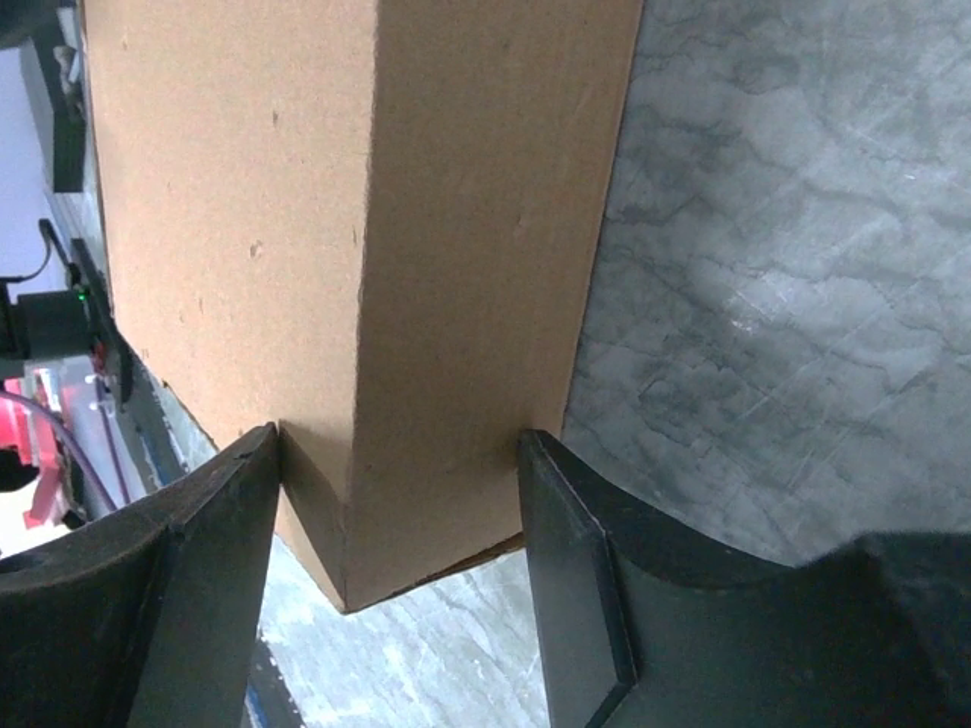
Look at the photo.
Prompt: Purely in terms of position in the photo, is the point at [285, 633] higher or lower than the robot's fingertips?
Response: lower

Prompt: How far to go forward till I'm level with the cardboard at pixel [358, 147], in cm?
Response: 0.7 centimetres

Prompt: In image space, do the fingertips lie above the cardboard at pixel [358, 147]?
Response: no

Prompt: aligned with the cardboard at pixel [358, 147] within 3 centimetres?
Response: no

